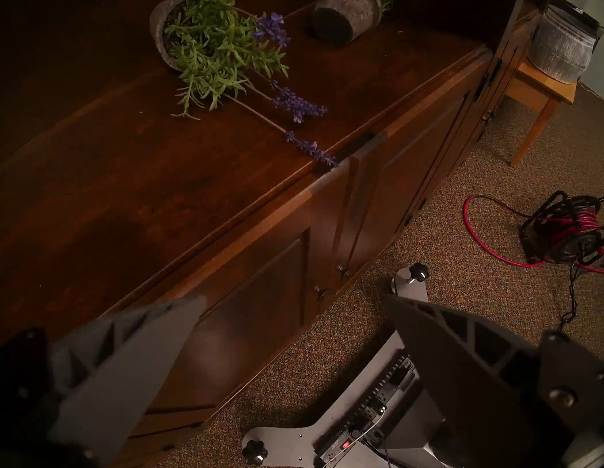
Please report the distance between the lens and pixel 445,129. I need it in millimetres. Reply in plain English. Maybe 497 mm.
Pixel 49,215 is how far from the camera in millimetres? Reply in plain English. The camera is 225 mm from pixel 49,215.
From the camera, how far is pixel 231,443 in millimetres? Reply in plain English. Close to 753 mm.
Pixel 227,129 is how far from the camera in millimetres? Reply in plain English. Estimated at 282 mm.
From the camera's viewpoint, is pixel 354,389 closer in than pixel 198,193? no
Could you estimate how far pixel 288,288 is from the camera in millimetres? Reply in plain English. 402 mm from the camera.
